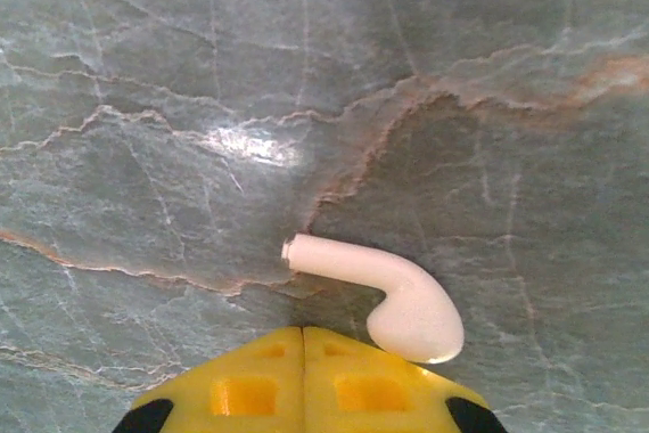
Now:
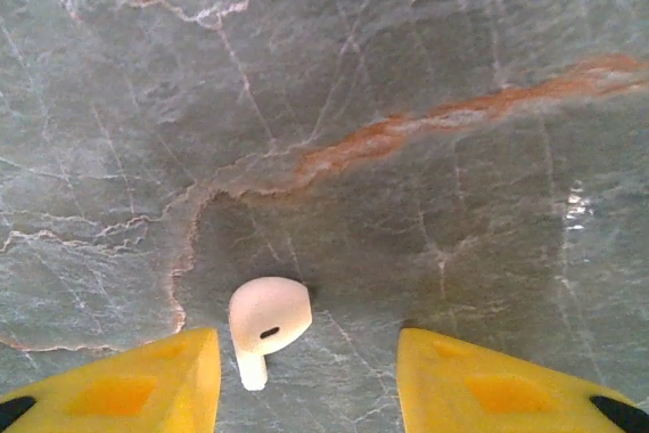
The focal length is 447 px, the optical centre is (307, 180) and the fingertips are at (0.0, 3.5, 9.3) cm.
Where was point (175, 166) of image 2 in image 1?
[394, 47]
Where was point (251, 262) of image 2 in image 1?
[445, 199]
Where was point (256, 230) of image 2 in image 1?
[475, 157]
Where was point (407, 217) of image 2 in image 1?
out of view
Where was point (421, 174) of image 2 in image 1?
out of view
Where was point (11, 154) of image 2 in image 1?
out of view
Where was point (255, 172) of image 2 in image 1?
[514, 74]
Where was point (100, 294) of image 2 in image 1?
[201, 210]
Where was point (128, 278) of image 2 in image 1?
[251, 194]
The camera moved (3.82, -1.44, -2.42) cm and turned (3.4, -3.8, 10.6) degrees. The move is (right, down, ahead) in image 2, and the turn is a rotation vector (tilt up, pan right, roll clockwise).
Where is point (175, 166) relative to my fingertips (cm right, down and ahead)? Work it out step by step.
Match in image 1: (394, 47)
Lens distortion: small
Without the rotation = (394, 47) rotated by (-3.4, 3.8, -10.6) degrees = (400, 57)
Disparity in x = 400 - 175 = 225 px
Pixels from centre = 400 - 307 = 93 px
Depth = (focal length · move right - pixels from centre · move ahead) / disparity = (447 · 3.82 - 93 · (-2.42)) / 225 = (1707.54 - (-225.06)) / 225 = 1932.6 / 225 = 8.6 cm
Right of the camera = (x - centre x) · depth / focal length = (175 - 307) · 8.6 / 447 = -2.5 cm
Down from the camera = (y - centre y) · depth / focal length = (166 - 180) · 8.6 / 447 = -0.3 cm
From the fingertips = (right, down, depth) - fingertips = (-2.5, -0.3, 8.6) - (0.0, 3.5, 9.3) = (-2.5, -3.8, -0.7) cm
Would the fingertips close on that exact spot? no
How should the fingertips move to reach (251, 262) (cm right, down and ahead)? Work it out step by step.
Match in image 1: (445, 199)
Lens distortion: small
Without the rotation = (445, 199) rotated by (-3.4, 3.8, -10.6) degrees = (482, 197)
Disparity in x = 482 - 251 = 231 px
Pixels from centre = 482 - 307 = 175 px
Depth = (focal length · move right - pixels from centre · move ahead) / disparity = (447 · 3.82 - 175 · (-2.42)) / 231 = (1707.54 - (-423.5)) / 231 = 2131.04 / 231 = 9.2 cm
Right of the camera = (x - centre x) · depth / focal length = (251 - 307) · 9.2 / 447 = -1.2 cm
Down from the camera = (y - centre y) · depth / focal length = (262 - 180) · 9.2 / 447 = 1.7 cm
From the fingertips = (right, down, depth) - fingertips = (-1.2, 1.7, 9.2) - (0.0, 3.5, 9.3) = (-1.2, -1.8, -0.1) cm
Would the fingertips close on that exact spot? maybe
